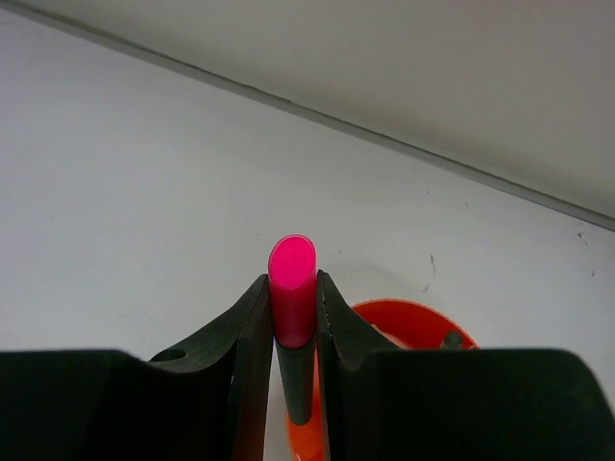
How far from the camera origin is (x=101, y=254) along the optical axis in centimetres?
37.4

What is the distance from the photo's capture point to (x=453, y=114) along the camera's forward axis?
41.0cm

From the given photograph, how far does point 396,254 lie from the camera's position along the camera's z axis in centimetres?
39.5

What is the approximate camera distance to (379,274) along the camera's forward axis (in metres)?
0.385

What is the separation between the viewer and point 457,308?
37.6 centimetres

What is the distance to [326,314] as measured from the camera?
10.0 centimetres

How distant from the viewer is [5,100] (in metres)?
0.444

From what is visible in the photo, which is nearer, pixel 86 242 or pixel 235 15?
pixel 86 242

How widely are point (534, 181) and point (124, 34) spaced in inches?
21.86

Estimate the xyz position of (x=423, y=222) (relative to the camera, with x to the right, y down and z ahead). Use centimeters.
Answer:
(12.4, -1.2, 41.3)

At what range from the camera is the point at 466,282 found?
1.272 ft

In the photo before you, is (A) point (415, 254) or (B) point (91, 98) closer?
(A) point (415, 254)

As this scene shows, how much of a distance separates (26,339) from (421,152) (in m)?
0.454

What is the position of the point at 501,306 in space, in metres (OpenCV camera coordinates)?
(0.193, 0.074, 0.379)

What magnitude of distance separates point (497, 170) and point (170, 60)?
1.429ft

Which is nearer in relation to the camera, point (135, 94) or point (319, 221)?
point (319, 221)

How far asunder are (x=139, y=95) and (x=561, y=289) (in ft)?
1.726

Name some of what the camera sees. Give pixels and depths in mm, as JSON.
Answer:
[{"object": "pink-capped black highlighter", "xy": [293, 262], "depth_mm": 120}, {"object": "round orange organiser", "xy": [415, 324], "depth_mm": 294}]
